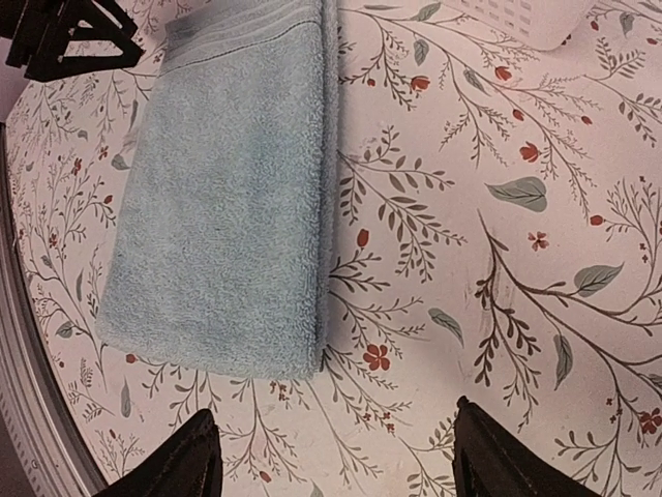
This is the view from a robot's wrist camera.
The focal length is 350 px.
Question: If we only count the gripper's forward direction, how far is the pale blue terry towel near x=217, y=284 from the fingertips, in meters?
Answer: 0.099m

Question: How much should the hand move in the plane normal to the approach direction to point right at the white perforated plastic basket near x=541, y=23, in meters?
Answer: 0.132m right, 0.144m up

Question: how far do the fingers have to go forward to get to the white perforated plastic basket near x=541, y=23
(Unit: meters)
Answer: 0.147m

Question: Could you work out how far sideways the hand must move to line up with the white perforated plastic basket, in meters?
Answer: 0.132m right

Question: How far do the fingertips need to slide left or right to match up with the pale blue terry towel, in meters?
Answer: 0.065m left

